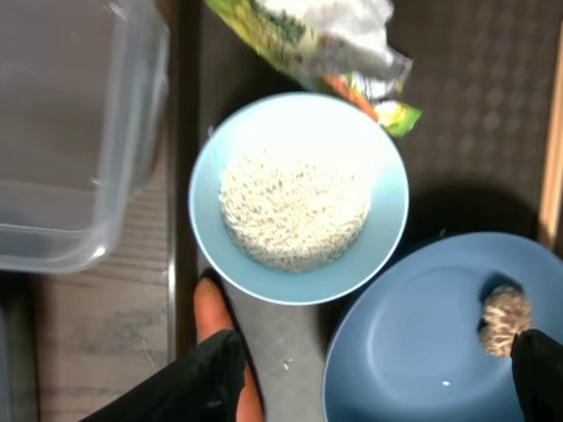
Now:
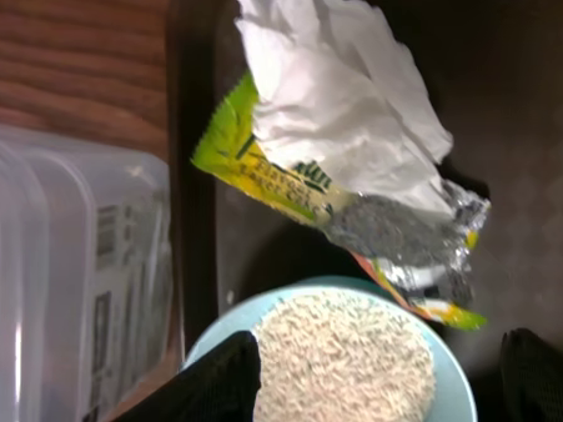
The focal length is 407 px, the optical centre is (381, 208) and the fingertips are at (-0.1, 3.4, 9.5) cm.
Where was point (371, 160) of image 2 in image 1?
[340, 14]
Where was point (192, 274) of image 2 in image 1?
[182, 106]
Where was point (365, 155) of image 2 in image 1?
[335, 12]
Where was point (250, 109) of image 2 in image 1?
out of view
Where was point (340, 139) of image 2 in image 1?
out of view
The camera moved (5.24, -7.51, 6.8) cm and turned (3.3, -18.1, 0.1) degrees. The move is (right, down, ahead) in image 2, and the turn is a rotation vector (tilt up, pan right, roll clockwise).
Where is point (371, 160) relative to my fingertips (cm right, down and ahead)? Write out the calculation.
Match in image 1: (340, 14)
Lens distortion: small
With the camera's turn undone = (340, 14) rotated by (-3.3, 18.1, -0.1) degrees = (469, 39)
Shift in y = 39 − 160 = -121 px
Pixels from centre = 39 − 208 = -169 px
Depth = (focal length × move down − pixels from centre × move ahead) / shift = (407 × (-7.51) − (-169) × 6.8) / (-121) = (-3056.57 − (-1149.2)) / (-121) = -1907.37 / (-121) = 15.8 cm
Right of the camera = (x − centre x) × depth / focal length = (371 − 381) × 15.8 / 407 = -0.4 cm
Down from the camera = (y − centre y) × depth / focal length = (160 − 208) × 15.8 / 407 = -1.9 cm
Offset = (right, down, depth) − fingertips = (-0.4, -1.9, 15.8) − (-0.1, 3.4, 9.5) = (-0.3, -5.3, 6.3) cm
Between the fingers? no
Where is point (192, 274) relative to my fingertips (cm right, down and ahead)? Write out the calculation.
Match in image 1: (182, 106)
Lens distortion: small
With the camera's turn undone = (182, 106) rotated by (-3.3, 18.1, -0.1) degrees = (325, 139)
Shift in y = 139 − 274 = -135 px
Pixels from centre = 139 − 208 = -69 px
Depth = (focal length × move down − pixels from centre × move ahead) / shift = (407 × (-7.51) − (-69) × 6.8) / (-135) = (-3056.57 − (-469.2)) / (-135) = -2587.37 / (-135) = 19.2 cm
Right of the camera = (x − centre x) × depth / focal length = (192 − 381) × 19.2 / 407 = -8.9 cm
Down from the camera = (y − centre y) × depth / focal length = (274 − 208) × 19.2 / 407 = 3.1 cm
Offset = (right, down, depth) − fingertips = (-8.9, 3.1, 19.2) − (-0.1, 3.4, 9.5) = (-8.8, -0.3, 9.7) cm
Between the fingers? no
